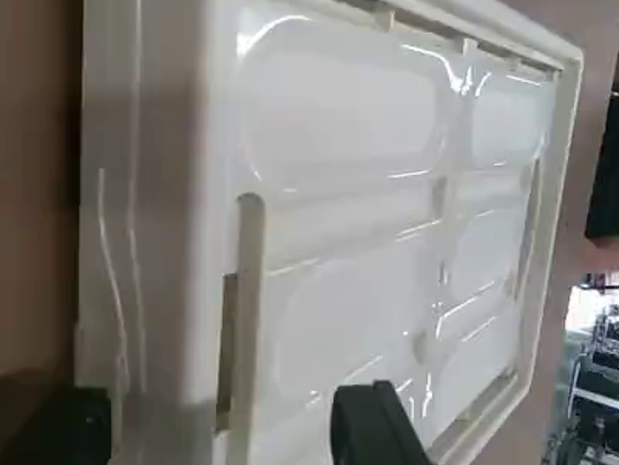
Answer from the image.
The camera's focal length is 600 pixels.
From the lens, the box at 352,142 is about 22.9cm away.
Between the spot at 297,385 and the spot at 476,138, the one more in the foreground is the spot at 297,385.
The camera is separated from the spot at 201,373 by 15.6cm.
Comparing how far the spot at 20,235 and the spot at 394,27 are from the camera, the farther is the spot at 394,27.
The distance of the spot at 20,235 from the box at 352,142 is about 12.4cm.
